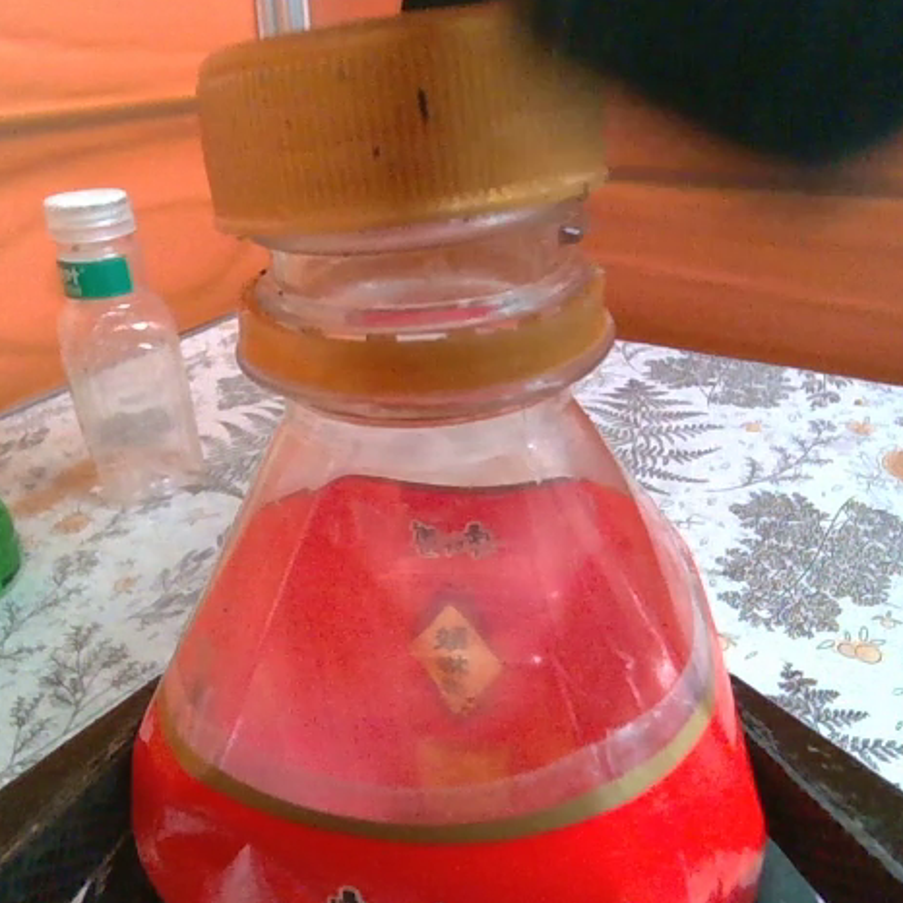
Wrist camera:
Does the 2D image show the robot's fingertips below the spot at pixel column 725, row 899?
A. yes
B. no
B
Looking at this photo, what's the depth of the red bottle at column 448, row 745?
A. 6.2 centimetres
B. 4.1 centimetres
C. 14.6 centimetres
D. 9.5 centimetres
A
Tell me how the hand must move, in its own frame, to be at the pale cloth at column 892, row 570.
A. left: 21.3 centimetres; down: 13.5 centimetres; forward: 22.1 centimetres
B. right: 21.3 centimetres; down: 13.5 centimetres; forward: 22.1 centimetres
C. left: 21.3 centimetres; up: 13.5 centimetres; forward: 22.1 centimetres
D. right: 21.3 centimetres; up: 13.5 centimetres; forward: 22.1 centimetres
B
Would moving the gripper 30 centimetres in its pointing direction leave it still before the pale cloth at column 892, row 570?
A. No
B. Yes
A
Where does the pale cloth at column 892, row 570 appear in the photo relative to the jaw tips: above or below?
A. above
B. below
A
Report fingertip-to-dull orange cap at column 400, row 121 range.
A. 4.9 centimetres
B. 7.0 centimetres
B
